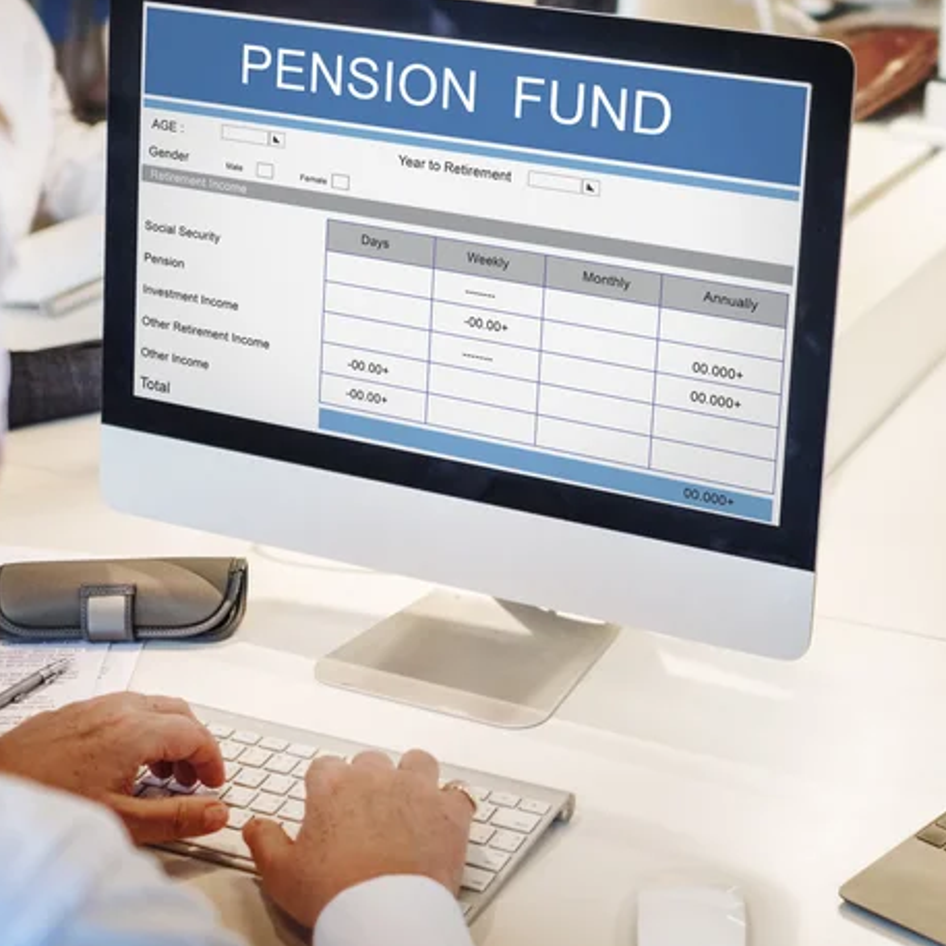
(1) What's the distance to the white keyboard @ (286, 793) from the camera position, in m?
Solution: 1.63 m
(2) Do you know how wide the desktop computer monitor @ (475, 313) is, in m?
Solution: 0.47 m
